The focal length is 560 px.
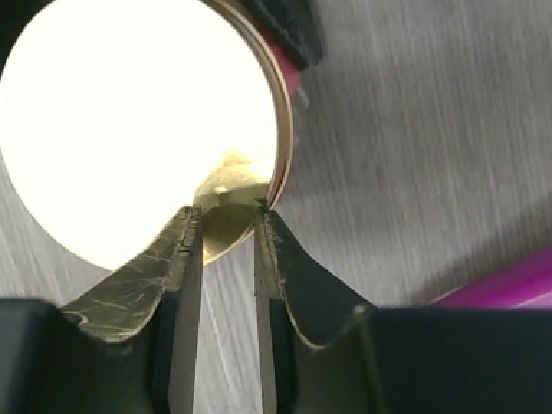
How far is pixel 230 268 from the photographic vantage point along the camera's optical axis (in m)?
0.231

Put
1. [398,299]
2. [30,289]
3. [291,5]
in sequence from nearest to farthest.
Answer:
[291,5], [398,299], [30,289]

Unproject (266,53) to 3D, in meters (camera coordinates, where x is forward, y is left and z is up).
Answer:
(0.145, 0.003, 0.040)

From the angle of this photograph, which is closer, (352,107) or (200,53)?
(200,53)

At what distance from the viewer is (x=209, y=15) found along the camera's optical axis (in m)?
0.133

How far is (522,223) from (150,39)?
14.5cm

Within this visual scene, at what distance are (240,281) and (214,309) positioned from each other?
0.060ft

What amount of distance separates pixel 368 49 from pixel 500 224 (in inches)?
3.09

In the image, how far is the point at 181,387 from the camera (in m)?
0.101

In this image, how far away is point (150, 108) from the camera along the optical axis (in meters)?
0.144

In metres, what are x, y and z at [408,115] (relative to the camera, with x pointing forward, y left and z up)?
(0.199, -0.046, 0.032)

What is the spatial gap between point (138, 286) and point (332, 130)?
12.8 cm

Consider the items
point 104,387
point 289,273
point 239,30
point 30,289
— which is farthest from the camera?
point 30,289

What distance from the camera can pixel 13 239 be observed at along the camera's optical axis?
0.243m

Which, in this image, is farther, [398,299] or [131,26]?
[398,299]

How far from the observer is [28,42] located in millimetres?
145

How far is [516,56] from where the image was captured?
0.187 meters

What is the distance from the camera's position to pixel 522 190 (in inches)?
7.96

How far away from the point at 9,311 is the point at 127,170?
121mm

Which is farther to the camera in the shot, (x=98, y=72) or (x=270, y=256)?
(x=98, y=72)

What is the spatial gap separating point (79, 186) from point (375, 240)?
112 millimetres

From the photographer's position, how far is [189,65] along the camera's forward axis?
13.8 centimetres

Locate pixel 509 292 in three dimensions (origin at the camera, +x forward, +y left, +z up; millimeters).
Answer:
(187, -74, -27)
